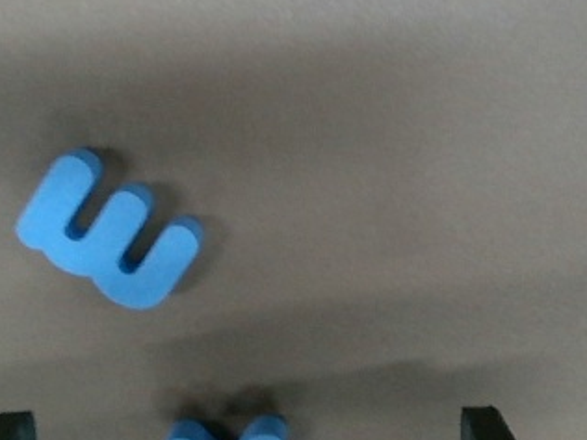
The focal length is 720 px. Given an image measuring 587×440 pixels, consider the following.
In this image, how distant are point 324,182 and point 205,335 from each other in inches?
1.83

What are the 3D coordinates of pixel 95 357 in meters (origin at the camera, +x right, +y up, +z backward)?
(-0.047, -0.033, -0.176)

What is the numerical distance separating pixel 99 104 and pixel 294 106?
0.141ft

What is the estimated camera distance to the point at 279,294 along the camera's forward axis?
171 millimetres

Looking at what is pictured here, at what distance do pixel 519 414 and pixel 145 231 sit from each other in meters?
0.10

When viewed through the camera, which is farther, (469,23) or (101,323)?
(101,323)

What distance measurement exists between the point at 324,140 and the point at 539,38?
0.05 metres

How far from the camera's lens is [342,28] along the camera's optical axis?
153 millimetres

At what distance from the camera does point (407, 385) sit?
0.18 meters

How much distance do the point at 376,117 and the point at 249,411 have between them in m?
0.08

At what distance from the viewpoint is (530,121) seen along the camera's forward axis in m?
0.16

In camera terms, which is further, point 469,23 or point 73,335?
point 73,335

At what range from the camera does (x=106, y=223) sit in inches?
6.26

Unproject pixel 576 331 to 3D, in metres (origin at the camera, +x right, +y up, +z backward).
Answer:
(0.068, -0.026, -0.174)

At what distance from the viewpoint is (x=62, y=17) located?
0.15 m

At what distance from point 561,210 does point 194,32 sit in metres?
0.09

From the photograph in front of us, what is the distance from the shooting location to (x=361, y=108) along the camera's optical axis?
158mm

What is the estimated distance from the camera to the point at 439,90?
0.16m

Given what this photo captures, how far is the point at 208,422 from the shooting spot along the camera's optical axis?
7.12 inches

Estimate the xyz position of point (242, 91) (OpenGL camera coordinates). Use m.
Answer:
(-0.011, 0.028, -0.157)
